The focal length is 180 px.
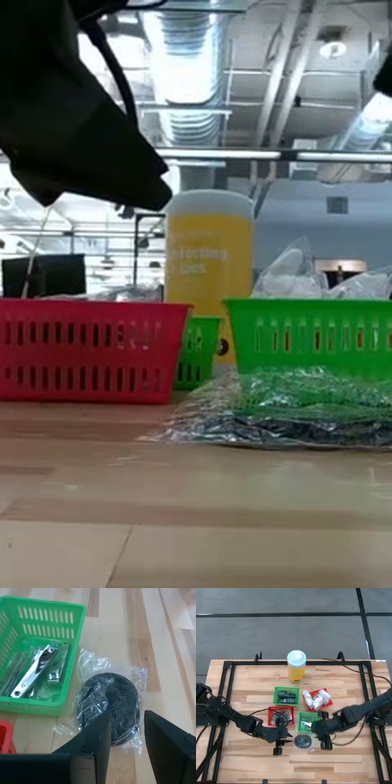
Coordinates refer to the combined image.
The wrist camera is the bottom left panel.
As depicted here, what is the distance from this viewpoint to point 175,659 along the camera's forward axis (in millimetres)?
267

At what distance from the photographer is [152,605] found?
346mm

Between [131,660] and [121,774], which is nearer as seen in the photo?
[121,774]

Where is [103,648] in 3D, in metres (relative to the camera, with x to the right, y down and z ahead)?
(0.010, -0.058, 0.274)

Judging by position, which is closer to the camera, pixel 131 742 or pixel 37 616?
pixel 131 742

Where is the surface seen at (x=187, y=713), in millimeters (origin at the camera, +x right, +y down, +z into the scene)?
(115, 35, 216)

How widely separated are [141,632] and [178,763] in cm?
27.1

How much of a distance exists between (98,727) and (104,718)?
1.3cm

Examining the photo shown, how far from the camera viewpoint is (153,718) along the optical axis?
9.0 centimetres

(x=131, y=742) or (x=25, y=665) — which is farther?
(x=25, y=665)

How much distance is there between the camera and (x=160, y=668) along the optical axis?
256mm

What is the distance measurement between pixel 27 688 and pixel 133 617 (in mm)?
223

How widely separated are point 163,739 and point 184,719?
0.161m

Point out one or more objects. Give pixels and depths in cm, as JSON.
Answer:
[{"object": "wrapped black disc", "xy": [108, 700], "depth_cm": 21.1}]

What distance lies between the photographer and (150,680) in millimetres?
242

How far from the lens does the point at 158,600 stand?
0.356 meters

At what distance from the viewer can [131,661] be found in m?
0.262

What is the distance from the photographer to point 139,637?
29.0 cm
